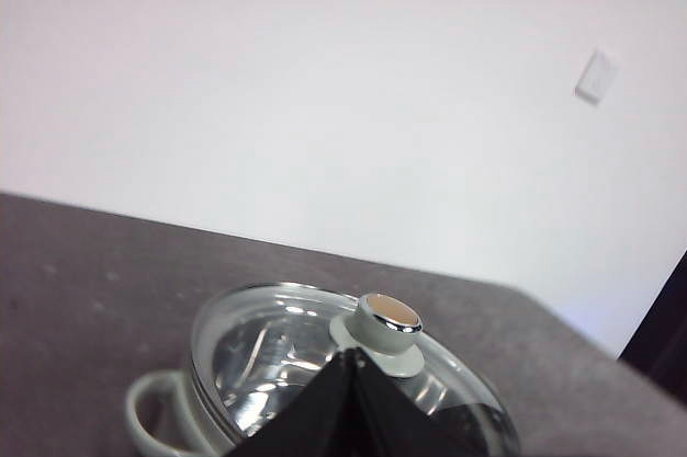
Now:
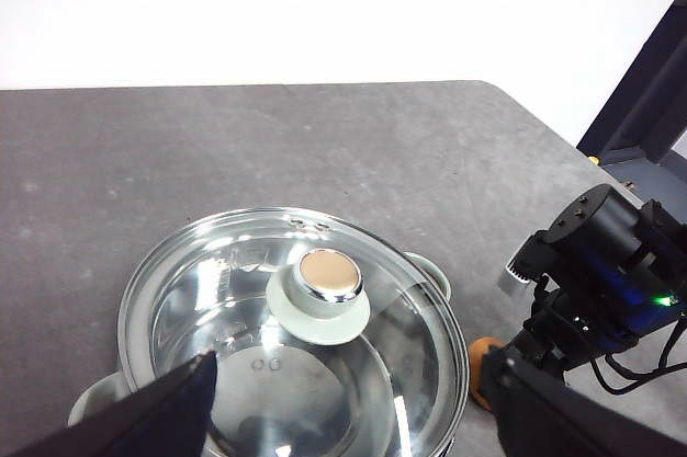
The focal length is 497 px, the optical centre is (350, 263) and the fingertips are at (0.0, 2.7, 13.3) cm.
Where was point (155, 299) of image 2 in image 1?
[222, 331]
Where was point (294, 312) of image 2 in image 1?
[354, 343]
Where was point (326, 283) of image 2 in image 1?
[387, 314]
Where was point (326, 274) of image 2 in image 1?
[387, 309]
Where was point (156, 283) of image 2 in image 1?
[224, 319]
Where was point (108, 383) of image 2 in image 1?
[168, 382]
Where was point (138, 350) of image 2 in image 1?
[204, 359]
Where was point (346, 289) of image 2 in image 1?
[404, 324]
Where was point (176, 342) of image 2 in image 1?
[231, 396]
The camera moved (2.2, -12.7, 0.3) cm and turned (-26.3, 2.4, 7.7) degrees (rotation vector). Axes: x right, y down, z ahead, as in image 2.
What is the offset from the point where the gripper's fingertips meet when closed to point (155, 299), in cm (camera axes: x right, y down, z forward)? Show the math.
In image 1: (222, 331)
Lens distortion: small
Corrected for the turn = (222, 331) rotated by (26.3, -2.4, -7.7) degrees = (189, 116)
Disparity in y = 116 - 299 = -183 px
Pixels from centre = 116 - 263 = -147 px
Depth = (focal length * move down - pixels from centre * move ahead) / disparity = (497 * (-12.7) - (-147) * 0.3) / (-183) = (-6311.9 - (-44.1)) / (-183) = -6267.8 / (-183) = 34.3 cm
Right of the camera = (x - centre x) * depth / focal length = (155 - 350) * 34.3 / 497 = -13.5 cm
Down from the camera = (y - centre y) * depth / focal length = (299 - 263) * 34.3 / 497 = 2.5 cm
From the fingertips = (right, down, depth) - fingertips = (-13.5, 2.5, 34.3) - (0.0, 2.7, 13.3) = (-13.5, -0.2, 21.0) cm
Is that point where the fingertips would close? no
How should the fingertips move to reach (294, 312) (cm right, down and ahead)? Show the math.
In image 1: (354, 343)
Lens distortion: small
Corrected for the turn = (354, 343) rotated by (26.3, -2.4, -7.7) degrees = (328, 110)
Disparity in y = 110 - 312 = -202 px
Pixels from centre = 110 - 263 = -153 px
Depth = (focal length * move down - pixels from centre * move ahead) / disparity = (497 * (-12.7) - (-153) * 0.3) / (-202) = (-6311.9 - (-45.9)) / (-202) = -6266 / (-202) = 31.0 cm
Right of the camera = (x - centre x) * depth / focal length = (294 - 350) * 31.0 / 497 = -3.5 cm
Down from the camera = (y - centre y) * depth / focal length = (312 - 263) * 31.0 / 497 = 3.1 cm
From the fingertips = (right, down, depth) - fingertips = (-3.5, 3.1, 31.0) - (0.0, 2.7, 13.3) = (-3.5, 0.4, 17.7) cm
Is that point where the fingertips would close? no
